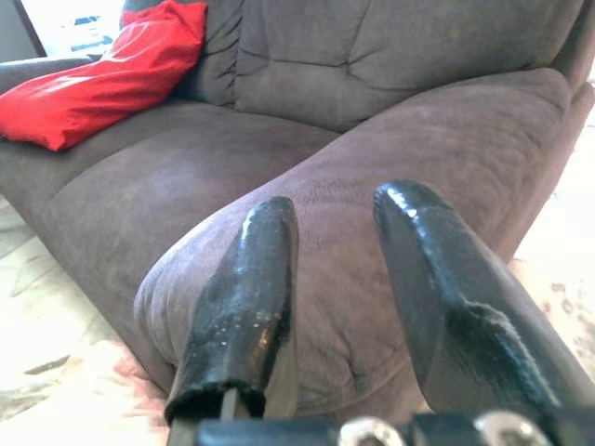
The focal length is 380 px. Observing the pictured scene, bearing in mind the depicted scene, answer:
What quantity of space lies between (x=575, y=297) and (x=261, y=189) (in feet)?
2.830

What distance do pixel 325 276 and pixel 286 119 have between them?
0.648m

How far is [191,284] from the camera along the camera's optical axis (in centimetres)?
27.3

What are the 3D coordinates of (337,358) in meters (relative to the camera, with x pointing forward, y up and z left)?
(0.220, -0.085, -0.021)

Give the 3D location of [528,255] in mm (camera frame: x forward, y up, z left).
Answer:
(999, -113, -607)

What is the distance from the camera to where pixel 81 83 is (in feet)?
2.815

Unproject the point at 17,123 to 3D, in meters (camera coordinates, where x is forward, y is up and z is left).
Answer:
(0.834, 0.204, 0.641)

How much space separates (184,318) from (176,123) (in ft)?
2.380

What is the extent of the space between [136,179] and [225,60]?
1.588 feet

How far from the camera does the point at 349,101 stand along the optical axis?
72.3 centimetres

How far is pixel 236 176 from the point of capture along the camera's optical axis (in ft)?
1.950

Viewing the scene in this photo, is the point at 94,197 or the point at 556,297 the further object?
the point at 556,297

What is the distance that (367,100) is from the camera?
693 mm

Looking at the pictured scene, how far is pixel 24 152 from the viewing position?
0.873m

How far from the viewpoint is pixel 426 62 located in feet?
2.001

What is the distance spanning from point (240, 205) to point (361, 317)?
16.7 centimetres

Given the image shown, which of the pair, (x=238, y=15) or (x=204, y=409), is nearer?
(x=204, y=409)

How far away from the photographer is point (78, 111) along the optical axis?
0.828m

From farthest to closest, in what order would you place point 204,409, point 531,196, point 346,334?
1. point 531,196
2. point 346,334
3. point 204,409

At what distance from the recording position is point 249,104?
2.998 feet

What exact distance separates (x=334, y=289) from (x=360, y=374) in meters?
0.053

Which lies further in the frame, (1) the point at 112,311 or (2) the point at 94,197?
(2) the point at 94,197

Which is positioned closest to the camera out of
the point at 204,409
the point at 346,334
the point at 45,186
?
the point at 204,409
